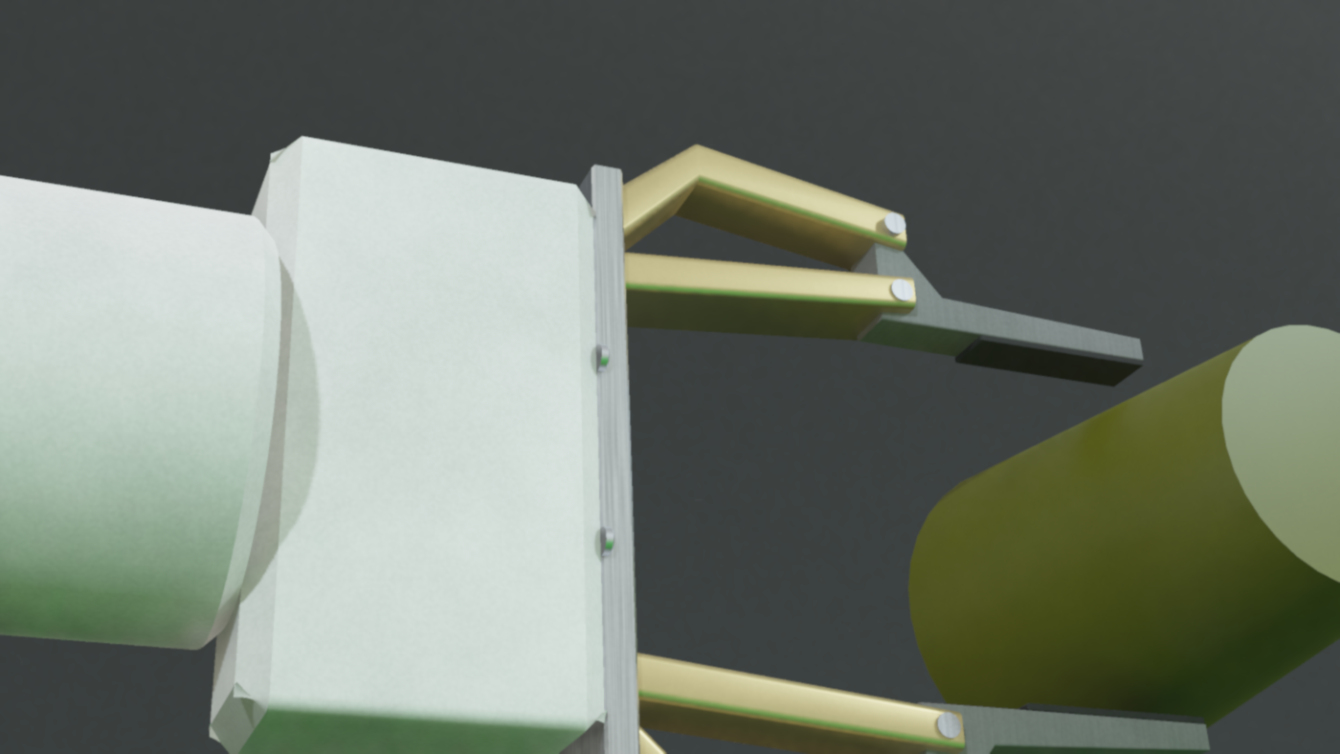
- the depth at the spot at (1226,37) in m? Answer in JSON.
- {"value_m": 2.043}
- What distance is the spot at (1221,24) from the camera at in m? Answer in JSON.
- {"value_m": 2.083}
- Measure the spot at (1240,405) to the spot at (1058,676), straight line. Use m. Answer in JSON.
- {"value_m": 0.070}
